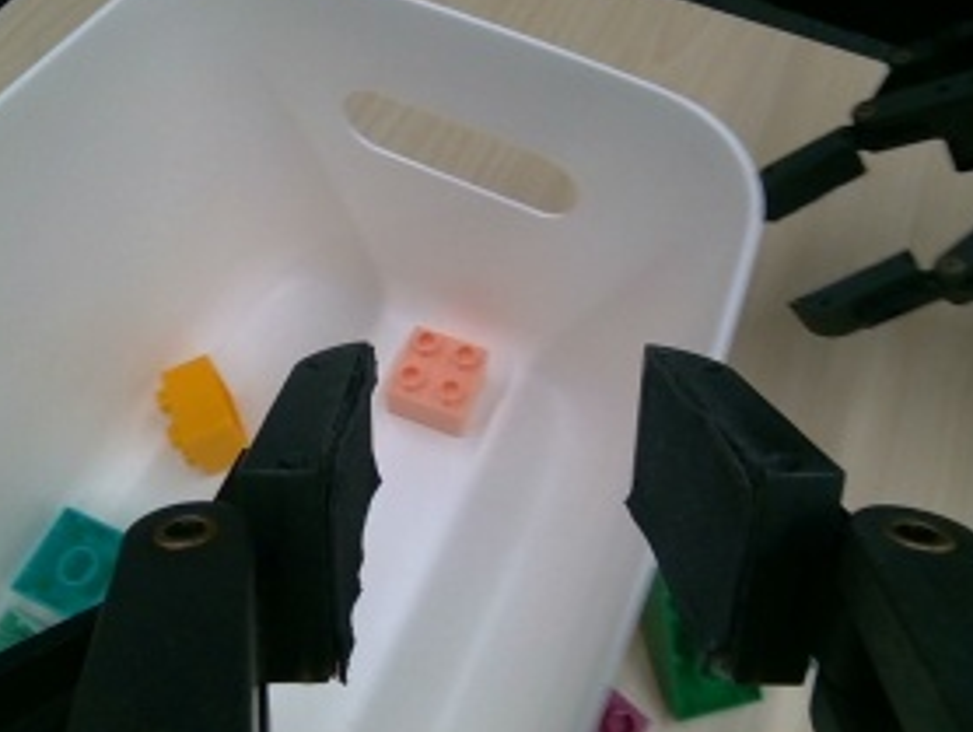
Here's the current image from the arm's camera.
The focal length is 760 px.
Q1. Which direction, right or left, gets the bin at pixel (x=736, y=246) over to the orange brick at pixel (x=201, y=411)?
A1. left

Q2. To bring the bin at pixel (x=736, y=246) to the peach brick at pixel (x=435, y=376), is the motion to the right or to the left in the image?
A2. left

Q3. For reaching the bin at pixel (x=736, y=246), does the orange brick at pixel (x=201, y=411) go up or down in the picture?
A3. up

